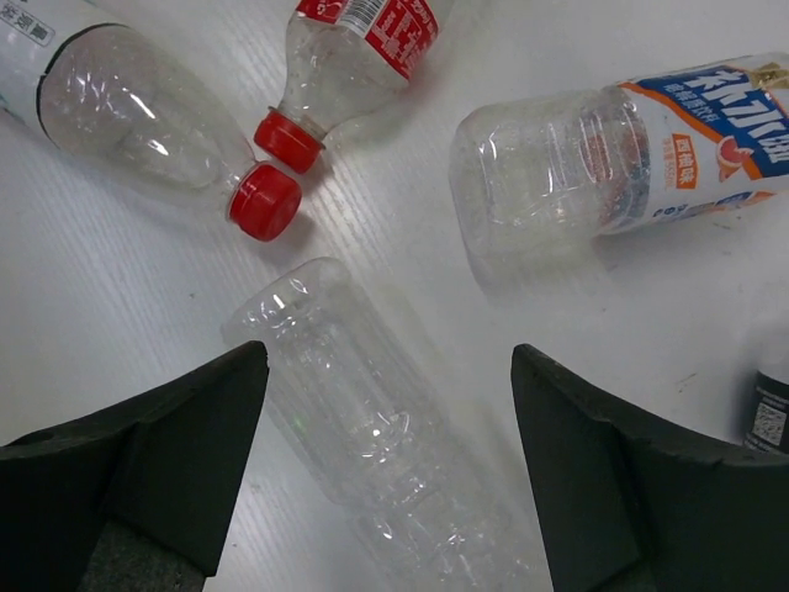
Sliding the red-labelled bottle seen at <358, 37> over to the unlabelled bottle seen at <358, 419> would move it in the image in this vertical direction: down.
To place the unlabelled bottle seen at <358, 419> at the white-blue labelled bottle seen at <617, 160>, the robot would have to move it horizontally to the right in the image.
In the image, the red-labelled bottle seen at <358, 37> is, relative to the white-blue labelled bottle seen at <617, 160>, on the left.
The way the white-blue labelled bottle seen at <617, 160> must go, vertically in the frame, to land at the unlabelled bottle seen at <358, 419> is down.
